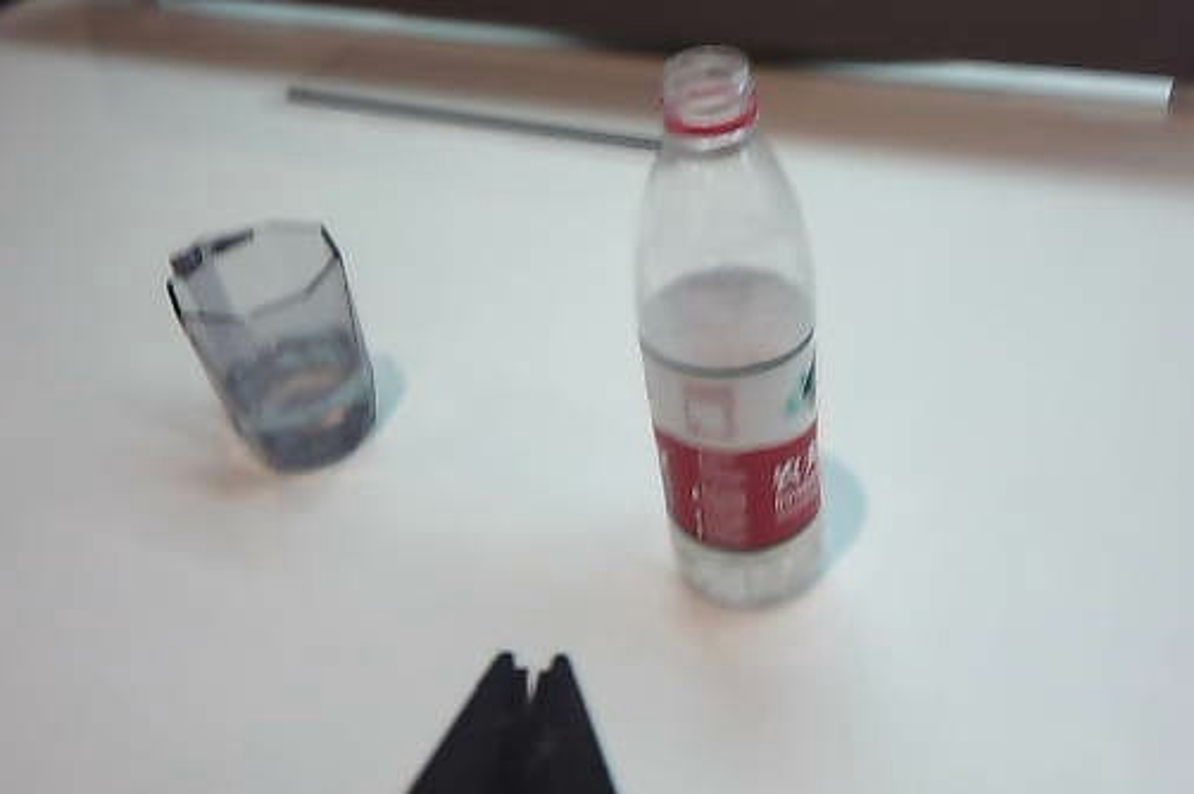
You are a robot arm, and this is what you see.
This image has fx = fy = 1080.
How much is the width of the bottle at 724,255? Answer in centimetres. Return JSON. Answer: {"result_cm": 6.1}
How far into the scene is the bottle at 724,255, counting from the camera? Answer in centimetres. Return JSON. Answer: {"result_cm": 35.4}
